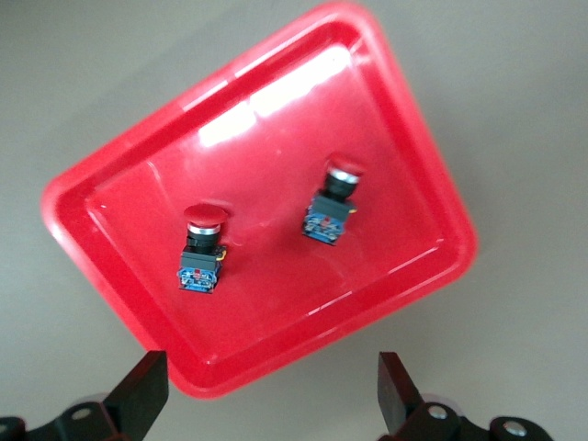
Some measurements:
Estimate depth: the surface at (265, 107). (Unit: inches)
I'd estimate 12 inches.

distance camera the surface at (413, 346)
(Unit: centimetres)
Roughly 38 centimetres.

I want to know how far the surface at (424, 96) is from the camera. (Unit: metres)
Estimated at 0.31 metres.

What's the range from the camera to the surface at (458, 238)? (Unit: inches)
That's 13 inches.

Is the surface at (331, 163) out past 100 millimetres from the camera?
Yes

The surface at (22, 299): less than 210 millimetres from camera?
No

